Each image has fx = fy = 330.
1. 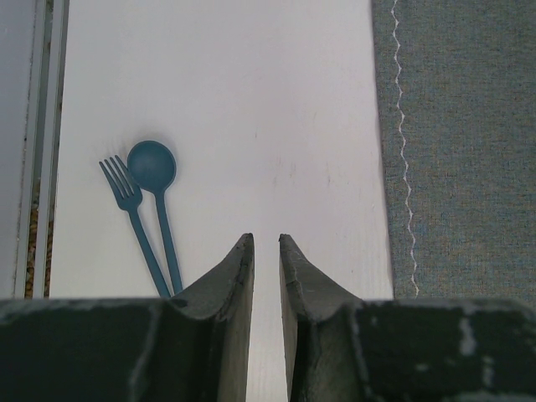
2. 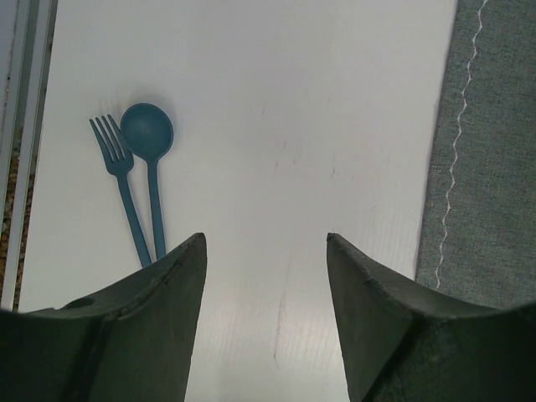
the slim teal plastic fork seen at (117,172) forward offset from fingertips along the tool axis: 112 mm
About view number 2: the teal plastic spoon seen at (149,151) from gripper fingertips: 162 mm
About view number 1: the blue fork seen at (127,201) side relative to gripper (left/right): left
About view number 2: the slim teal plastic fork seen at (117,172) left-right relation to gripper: left
